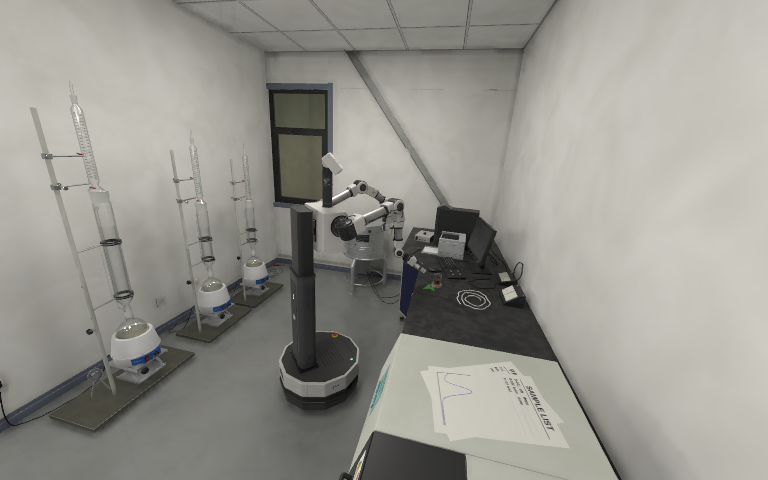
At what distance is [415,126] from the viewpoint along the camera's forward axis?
3.28 m

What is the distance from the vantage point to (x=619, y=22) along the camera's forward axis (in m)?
1.14

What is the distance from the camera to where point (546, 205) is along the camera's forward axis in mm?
1709

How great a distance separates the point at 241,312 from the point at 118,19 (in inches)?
97.28

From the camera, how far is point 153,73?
2.21m

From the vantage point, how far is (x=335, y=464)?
5.127 ft

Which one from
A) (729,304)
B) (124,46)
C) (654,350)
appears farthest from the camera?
(124,46)

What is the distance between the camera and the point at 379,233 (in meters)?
3.30

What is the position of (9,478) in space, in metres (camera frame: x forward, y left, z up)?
(1.414, 1.884, -1.200)

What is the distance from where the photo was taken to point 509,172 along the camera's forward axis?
284.9cm

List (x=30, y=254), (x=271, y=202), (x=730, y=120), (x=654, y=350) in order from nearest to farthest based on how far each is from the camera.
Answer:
1. (x=730, y=120)
2. (x=654, y=350)
3. (x=30, y=254)
4. (x=271, y=202)

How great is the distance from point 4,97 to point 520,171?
3336 millimetres

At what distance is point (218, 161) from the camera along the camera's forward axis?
9.648 ft

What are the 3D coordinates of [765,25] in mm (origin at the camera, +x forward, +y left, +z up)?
(584, -793, 446)

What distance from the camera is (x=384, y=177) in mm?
3529

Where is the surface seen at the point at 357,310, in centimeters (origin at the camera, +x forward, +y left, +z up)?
(308.4, 29.1, -77.4)

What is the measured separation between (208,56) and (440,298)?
3068 millimetres

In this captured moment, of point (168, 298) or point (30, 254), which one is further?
point (168, 298)

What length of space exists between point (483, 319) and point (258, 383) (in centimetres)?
167.0

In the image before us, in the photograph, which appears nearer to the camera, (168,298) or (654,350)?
(654,350)

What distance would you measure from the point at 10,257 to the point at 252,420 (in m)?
1.66

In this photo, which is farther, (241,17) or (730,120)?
(241,17)

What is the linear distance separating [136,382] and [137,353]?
228 millimetres
